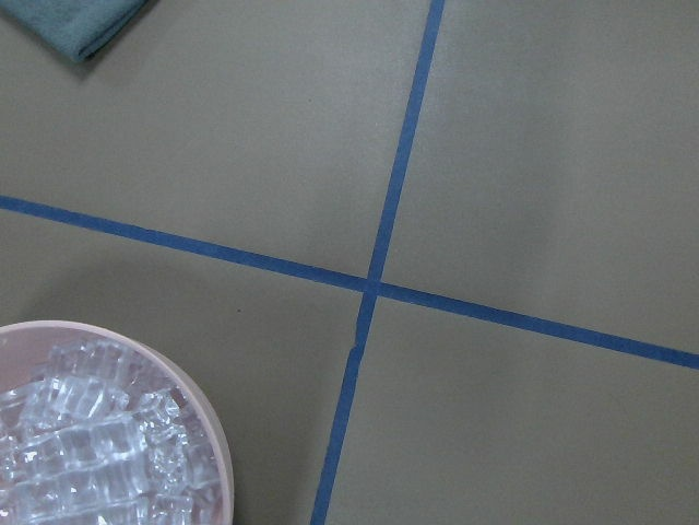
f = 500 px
Find the depth of pixel 326,403. Roughly is fine. Approximately 0.36 m.
Give the 3D distance separating pixel 534,488 and pixel 369,168. Roughly is fine. 0.25 m
Please report the distance between the lens and pixel 369,168. Roughly is fine. Looks like 0.37 m.
